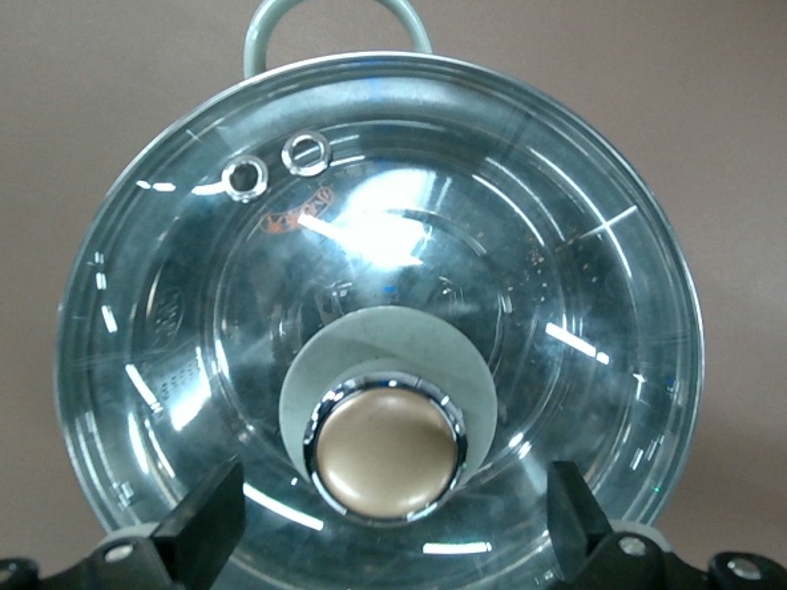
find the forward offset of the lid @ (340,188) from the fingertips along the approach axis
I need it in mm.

52 millimetres

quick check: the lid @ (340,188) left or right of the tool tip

Left

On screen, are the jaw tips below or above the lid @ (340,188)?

Below

